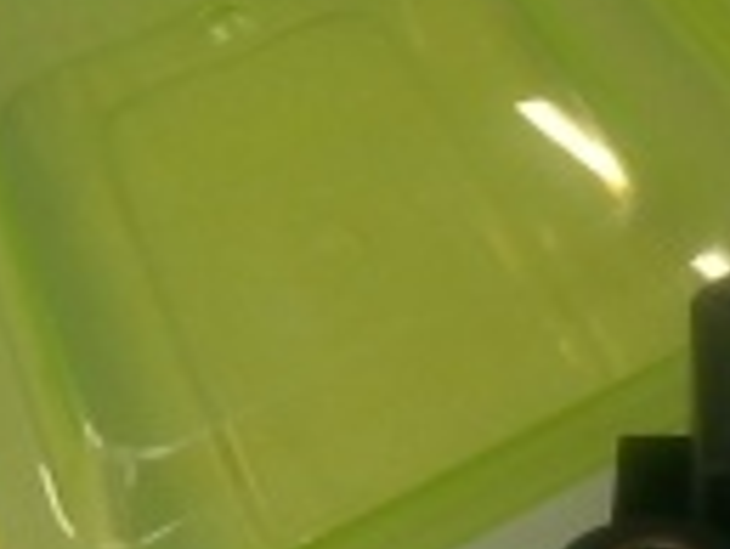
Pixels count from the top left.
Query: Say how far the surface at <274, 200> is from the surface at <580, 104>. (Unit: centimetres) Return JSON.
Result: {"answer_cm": 4.9}
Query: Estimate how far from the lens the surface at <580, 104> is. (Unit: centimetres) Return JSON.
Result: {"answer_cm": 19.3}
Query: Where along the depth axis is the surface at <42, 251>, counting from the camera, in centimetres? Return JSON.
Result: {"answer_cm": 20.3}
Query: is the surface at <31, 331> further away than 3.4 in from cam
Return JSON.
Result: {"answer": true}
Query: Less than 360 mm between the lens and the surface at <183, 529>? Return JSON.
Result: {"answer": true}
